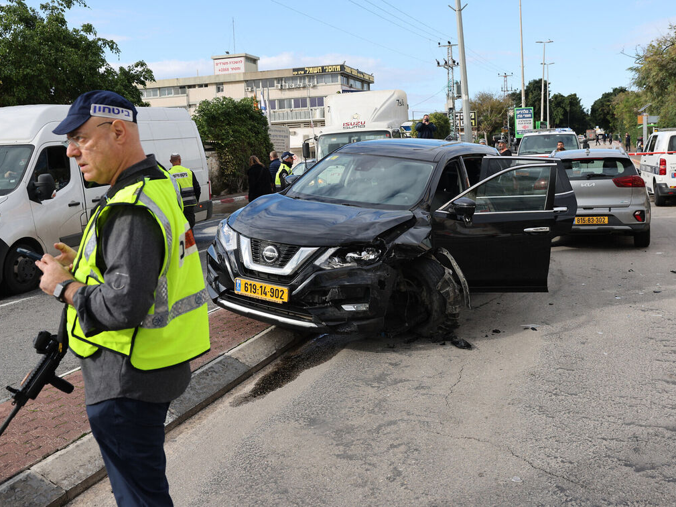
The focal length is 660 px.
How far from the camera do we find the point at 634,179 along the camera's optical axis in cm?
1051

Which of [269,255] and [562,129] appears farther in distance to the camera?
[562,129]

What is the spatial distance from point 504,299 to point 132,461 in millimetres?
6155

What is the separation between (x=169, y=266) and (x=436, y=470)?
6.89 ft

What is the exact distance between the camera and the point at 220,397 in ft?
16.4

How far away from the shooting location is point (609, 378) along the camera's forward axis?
4.95 metres

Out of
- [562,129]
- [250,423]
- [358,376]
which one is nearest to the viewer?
[250,423]

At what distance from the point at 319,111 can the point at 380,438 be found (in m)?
21.2

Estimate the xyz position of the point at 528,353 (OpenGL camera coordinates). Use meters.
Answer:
(1.64, -0.86, -5.64)

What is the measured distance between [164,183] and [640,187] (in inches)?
390

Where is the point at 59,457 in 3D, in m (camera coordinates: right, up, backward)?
(-1.55, -1.13, -3.76)

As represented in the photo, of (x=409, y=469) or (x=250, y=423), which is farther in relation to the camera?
(x=250, y=423)

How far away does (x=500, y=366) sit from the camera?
5.34 metres

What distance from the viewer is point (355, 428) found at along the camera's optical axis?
13.9 ft

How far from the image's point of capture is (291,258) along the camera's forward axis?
552 cm

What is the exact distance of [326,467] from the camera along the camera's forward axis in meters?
3.73

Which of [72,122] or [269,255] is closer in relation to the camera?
[72,122]

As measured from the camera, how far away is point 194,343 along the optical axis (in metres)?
2.35

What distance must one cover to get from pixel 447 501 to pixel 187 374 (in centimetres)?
161

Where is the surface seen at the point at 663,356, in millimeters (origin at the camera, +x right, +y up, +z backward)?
(2694, -854, -5392)

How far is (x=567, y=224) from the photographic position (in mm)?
7402

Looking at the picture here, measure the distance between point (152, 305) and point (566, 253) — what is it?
958 centimetres

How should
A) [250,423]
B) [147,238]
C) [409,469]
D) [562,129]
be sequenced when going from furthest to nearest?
[562,129] > [250,423] > [409,469] > [147,238]
